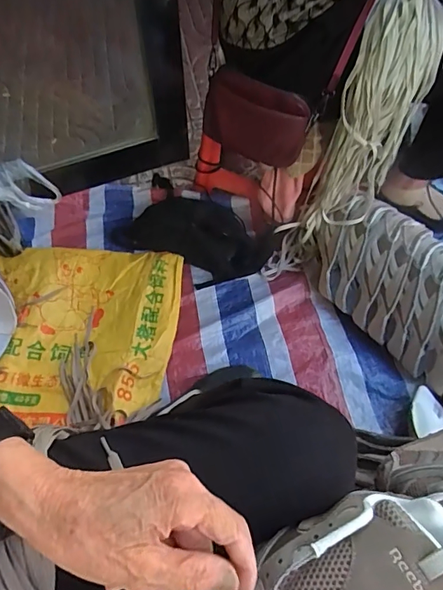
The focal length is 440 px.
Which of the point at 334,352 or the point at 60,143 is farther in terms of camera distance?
the point at 60,143

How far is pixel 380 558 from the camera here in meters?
0.285

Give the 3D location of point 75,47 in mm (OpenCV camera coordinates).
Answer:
(-473, -800, 1407)

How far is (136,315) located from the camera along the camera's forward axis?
0.868 meters

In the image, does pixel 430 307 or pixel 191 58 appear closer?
pixel 430 307

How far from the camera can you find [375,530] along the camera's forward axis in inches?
11.65

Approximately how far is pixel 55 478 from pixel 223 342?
63.0 centimetres

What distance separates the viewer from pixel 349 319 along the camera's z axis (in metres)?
0.933

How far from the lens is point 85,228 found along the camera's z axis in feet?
3.367

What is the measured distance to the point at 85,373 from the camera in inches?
31.49

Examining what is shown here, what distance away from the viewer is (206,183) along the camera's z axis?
1.073m

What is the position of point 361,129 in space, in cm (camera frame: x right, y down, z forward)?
(23.7, -28.3, 76.7)

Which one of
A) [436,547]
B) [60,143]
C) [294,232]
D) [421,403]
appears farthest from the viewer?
[60,143]

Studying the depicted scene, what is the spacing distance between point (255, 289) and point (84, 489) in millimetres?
735

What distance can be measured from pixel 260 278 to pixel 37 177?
503 mm

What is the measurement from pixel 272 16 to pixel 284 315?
0.527 metres

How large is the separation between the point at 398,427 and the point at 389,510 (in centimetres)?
55.4

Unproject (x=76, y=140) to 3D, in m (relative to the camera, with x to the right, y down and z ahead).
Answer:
(-0.393, -0.419, 1.177)

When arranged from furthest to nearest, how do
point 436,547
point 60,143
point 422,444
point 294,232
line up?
point 60,143 → point 294,232 → point 422,444 → point 436,547

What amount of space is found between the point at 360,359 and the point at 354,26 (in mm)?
578

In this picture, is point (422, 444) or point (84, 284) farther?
point (84, 284)

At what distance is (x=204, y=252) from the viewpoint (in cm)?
95.7

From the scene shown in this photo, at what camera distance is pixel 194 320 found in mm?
917
